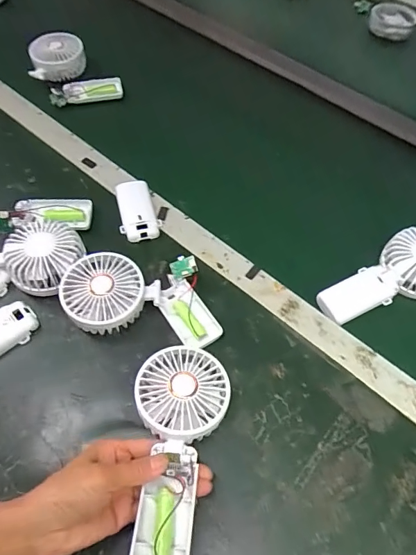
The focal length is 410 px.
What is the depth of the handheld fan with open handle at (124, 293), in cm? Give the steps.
Endpoints: (60, 304), (221, 326)
Real size ≈ 17.8 cm
Size in the image = √((221 − 60)² + (326 − 304)²) = 162 px
Distance from the camera = focal length × real size / size in the image = 410 × 17.8 / 162 = 45.0 cm
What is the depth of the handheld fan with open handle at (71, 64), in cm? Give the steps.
Endpoints: (42, 34), (109, 101)
Real size ≈ 15.8 cm
Size in the image = √((109 − 42)² + (101 − 34)²) = 95 px
Distance from the camera = focal length × real size / size in the image = 410 × 15.8 / 95 = 68.2 cm
